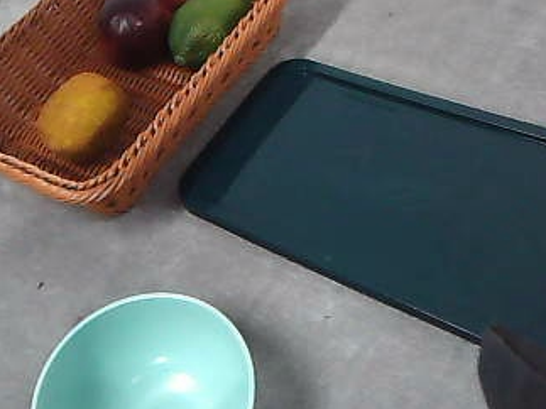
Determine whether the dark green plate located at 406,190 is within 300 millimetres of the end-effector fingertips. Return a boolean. False
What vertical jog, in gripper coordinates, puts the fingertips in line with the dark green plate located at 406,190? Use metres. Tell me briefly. Move 0.121 metres down.
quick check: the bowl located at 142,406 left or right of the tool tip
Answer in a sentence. Measured against the claw, the bowl located at 142,406 lies left.
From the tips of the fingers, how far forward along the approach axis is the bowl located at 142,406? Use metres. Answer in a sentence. For the fingertips to be even with the bowl located at 142,406, the arm must advance 0.256 metres.
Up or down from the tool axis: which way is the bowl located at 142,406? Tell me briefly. Go down.
